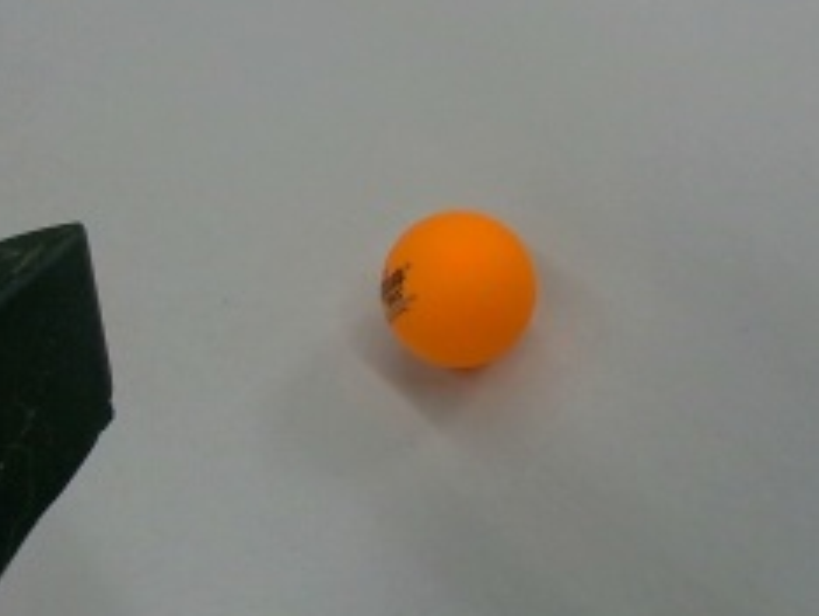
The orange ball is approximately 4 centimeters in width.
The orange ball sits 18 centimeters from the camera.
